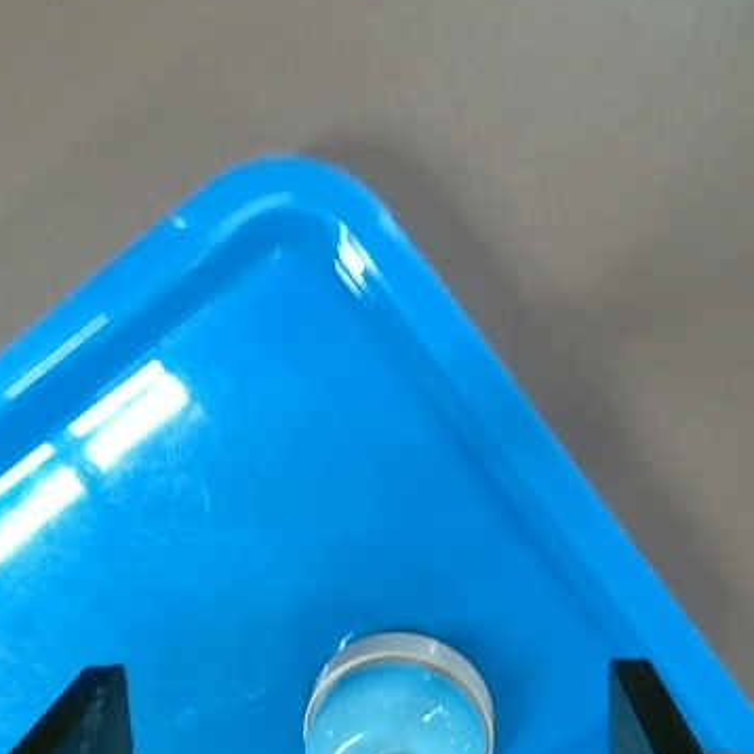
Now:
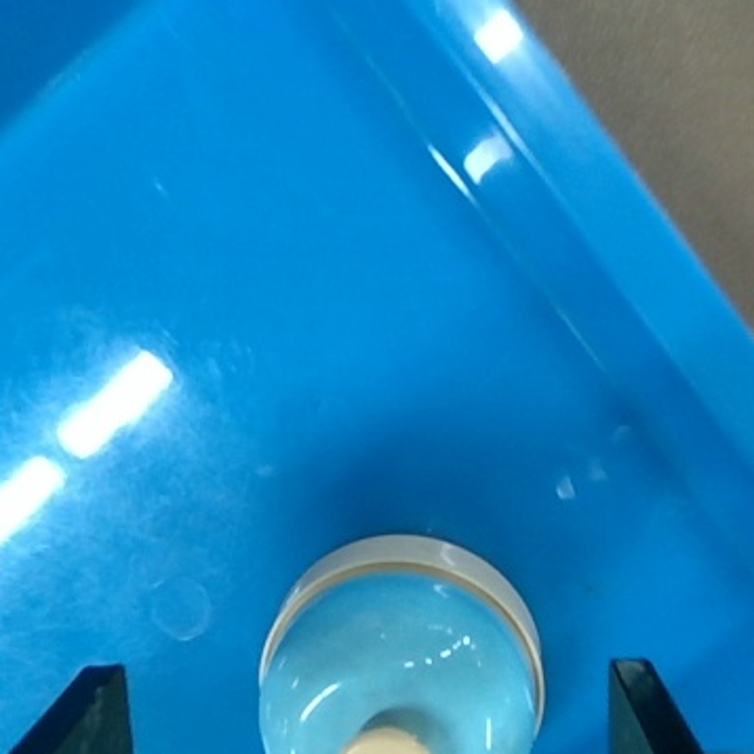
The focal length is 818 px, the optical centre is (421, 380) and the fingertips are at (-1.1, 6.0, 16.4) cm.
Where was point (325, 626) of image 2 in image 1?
[350, 697]
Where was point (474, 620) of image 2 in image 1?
[447, 695]
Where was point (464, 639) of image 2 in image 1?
[439, 708]
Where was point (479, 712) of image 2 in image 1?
out of view
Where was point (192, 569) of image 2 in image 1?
[258, 651]
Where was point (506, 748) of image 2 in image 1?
out of view
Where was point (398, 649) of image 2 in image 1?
[397, 714]
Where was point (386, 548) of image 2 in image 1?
[392, 644]
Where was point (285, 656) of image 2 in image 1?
[323, 715]
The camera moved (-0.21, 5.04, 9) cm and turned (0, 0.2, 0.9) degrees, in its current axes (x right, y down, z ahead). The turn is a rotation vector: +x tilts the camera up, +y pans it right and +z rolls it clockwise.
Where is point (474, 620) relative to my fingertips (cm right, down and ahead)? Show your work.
Same point in image 1: (447, 695)
Lens distortion: small
With the camera's turn undone = (447, 695) rotated by (0, -0.2, -0.9) degrees = (449, 695)
Disparity in y = 695 − 620 = 75 px
Pixels from centre = 695 − 380 = 315 px
Depth = (focal length × move down − pixels from centre × move ahead) ÷ disparity = (818 × 5.04 − 315 × 9) ÷ 75 = (4122.72 − 2835) ÷ 75 = 1287.72 ÷ 75 = 17.2 cm
Right of the camera = (x − centre x) × depth ÷ focal length = (474 − 421) × 17.2 ÷ 818 = 1.1 cm
Down from the camera = (y − centre y) × depth ÷ focal length = (620 − 380) × 17.2 ÷ 818 = 5.0 cm
Offset = (right, down, depth) − fingertips = (1.1, 5.0, 17.2) − (-1.1, 6.0, 16.4) = (2.2, -1.0, 0.8) cm
If I closed now, would that point be between the fingertips? maybe
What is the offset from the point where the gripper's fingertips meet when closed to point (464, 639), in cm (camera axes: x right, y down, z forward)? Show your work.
Same point in image 1: (439, 708)
Lens distortion: small
With the camera's turn undone = (439, 708) rotated by (0, -0.2, -0.9) degrees = (441, 708)
Disparity in y = 708 − 639 = 69 px
Pixels from centre = 708 − 380 = 328 px
Depth = (focal length × move down − pixels from centre × move ahead) ÷ disparity = (818 × 5.04 − 328 × 9) ÷ 69 = (4122.72 − 2952) ÷ 69 = 1170.72 ÷ 69 = 17.0 cm
Right of the camera = (x − centre x) × depth ÷ focal length = (464 − 421) × 17.0 ÷ 818 = 0.9 cm
Down from the camera = (y − centre y) × depth ÷ focal length = (639 − 380) × 17.0 ÷ 818 = 5.4 cm
Offset = (right, down, depth) − fingertips = (0.9, 5.4, 17.0) − (-1.1, 6.0, 16.4) = (2.0, -0.6, 0.6) cm
If I closed now, would that point be between the fingertips? maybe
